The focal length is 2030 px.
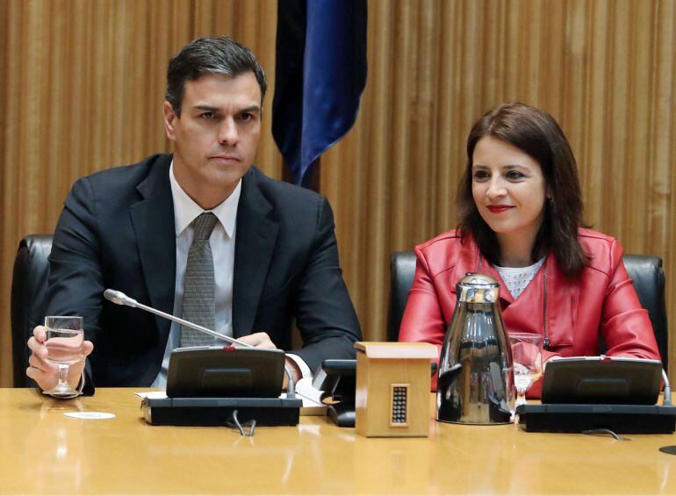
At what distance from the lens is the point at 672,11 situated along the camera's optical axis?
763cm

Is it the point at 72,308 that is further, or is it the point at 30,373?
the point at 72,308

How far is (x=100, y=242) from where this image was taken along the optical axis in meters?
5.19

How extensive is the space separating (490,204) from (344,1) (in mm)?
1344

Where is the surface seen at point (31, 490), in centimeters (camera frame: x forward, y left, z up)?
(247, 37, -30)

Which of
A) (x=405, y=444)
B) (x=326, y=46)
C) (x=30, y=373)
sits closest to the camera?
(x=405, y=444)

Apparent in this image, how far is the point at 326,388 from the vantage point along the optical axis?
150 inches

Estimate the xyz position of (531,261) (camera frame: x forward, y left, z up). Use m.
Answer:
(5.69, -0.54, -0.04)

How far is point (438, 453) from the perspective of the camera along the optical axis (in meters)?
3.13

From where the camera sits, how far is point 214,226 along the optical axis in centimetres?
537

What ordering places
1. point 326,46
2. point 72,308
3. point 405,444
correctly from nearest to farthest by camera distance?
point 405,444, point 72,308, point 326,46

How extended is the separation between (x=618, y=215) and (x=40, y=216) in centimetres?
216

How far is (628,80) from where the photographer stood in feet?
25.0

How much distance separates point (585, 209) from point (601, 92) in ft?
1.45

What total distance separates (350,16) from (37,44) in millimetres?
1155

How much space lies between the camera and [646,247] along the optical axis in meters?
7.63

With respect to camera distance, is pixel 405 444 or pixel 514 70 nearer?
pixel 405 444

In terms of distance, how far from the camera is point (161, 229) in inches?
206

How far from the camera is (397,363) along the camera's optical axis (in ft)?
11.3

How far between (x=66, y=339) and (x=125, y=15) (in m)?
3.44

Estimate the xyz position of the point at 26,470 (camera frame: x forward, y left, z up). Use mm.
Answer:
(2699, 415, -297)

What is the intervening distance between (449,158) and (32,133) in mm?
1540

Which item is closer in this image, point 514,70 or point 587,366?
point 587,366
